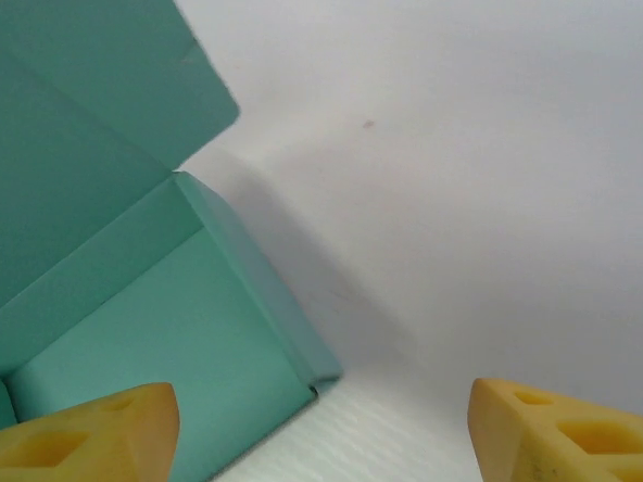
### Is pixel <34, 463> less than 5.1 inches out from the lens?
Yes.

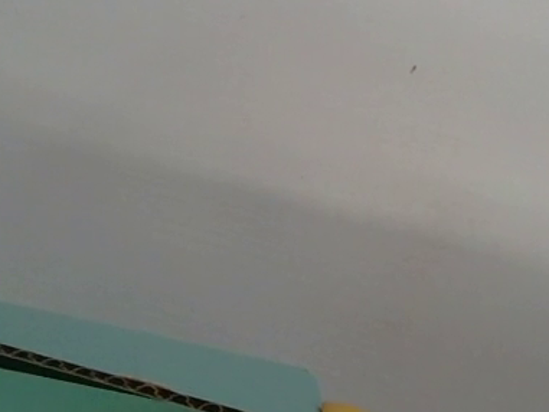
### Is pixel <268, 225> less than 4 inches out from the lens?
No.

